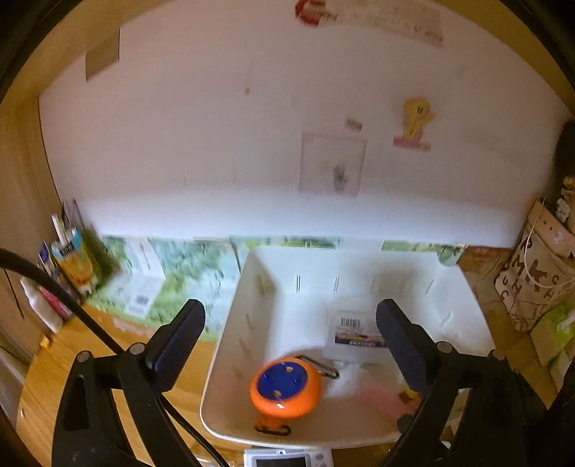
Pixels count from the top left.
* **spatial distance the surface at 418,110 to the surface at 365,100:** 5.9 centimetres
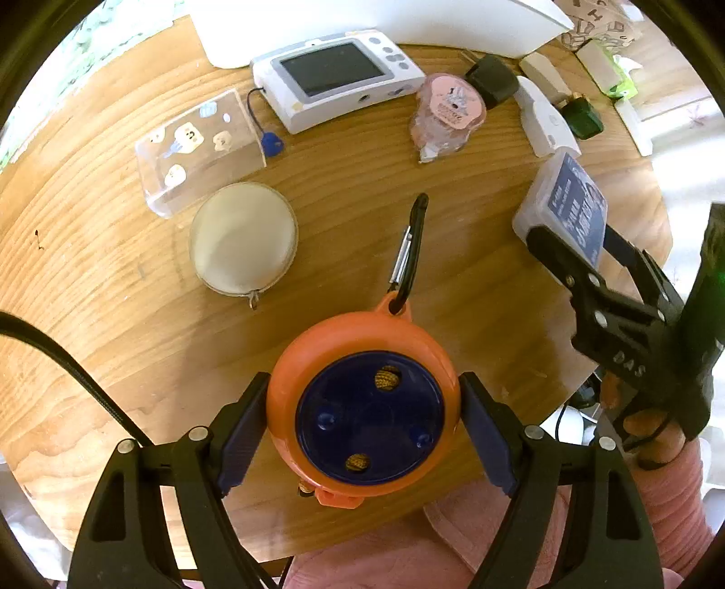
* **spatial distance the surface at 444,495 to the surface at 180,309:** 20.2 centimetres
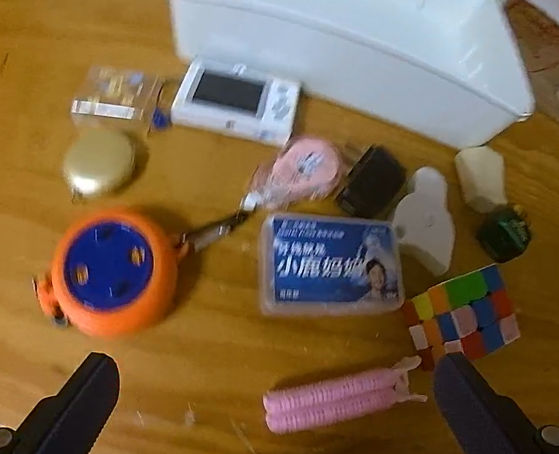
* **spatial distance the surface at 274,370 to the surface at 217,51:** 22.9 centimetres
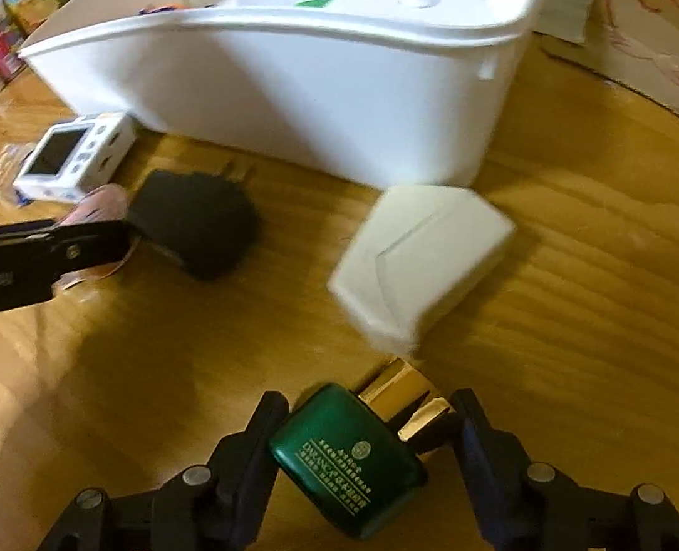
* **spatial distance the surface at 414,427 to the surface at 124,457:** 12.1 centimetres
